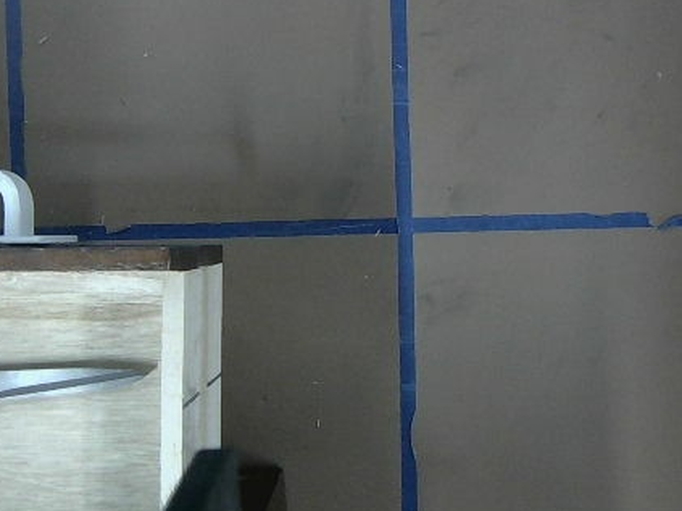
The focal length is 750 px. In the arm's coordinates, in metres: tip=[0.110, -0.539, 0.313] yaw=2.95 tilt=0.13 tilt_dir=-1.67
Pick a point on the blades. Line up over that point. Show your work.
Blades: pixel (49, 384)
Where the gripper would land: (432, 284)
Gap right in the picture ≈ -0.183 m
Gap up in the picture ≈ -0.028 m
Picture right, in the arm's axes = (cos(yaw), sin(yaw)) = (cos(2.95), sin(2.95)) = (-0.982, 0.190)
Picture up, in the arm's axes = (-sin(yaw), cos(yaw)) = (-0.190, -0.982)
Move = gap right * picture right + gap up * picture up = -0.183 * (-0.982, 0.190) + (-0.028) * (-0.190, -0.982) = (0.185, -0.007) m
New position = tip + move = (0.110, -0.539) + (0.185, -0.007) = (0.295, -0.546) m
Length of the move = sqrt(0.185^2 + (-0.007)^2) = 0.185 m
Lined up to begin with (within 0.02 m)? 0.185 >= 0.02, so no
